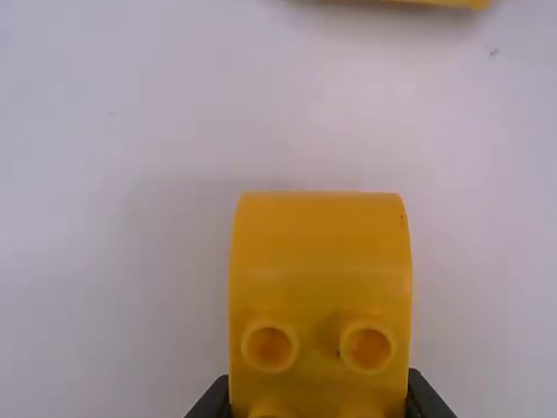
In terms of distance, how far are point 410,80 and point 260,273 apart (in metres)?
0.068

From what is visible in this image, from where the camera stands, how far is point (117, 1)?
4.88 inches

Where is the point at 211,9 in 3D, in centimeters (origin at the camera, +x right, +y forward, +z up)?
(-1.7, 12.1, 5.2)

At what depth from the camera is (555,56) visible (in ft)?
0.358

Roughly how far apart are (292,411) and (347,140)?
0.223 ft

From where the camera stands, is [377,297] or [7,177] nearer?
[377,297]

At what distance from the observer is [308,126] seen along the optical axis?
4.62 inches

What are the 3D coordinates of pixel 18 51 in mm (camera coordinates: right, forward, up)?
(-69, 127, 42)

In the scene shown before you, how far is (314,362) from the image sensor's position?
76mm

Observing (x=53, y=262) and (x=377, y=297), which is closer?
(x=377, y=297)

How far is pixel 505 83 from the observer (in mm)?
111

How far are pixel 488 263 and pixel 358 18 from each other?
7.1cm

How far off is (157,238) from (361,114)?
0.206 ft

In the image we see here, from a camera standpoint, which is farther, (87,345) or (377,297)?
(87,345)

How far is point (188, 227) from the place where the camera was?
121 millimetres

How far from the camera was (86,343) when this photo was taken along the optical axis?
125 mm

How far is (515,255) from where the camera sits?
0.110 metres

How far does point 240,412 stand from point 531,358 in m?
0.079

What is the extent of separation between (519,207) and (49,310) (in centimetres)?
12.9

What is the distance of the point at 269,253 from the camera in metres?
0.078

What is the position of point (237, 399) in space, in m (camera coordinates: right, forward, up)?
(-0.007, 0.078, -0.033)
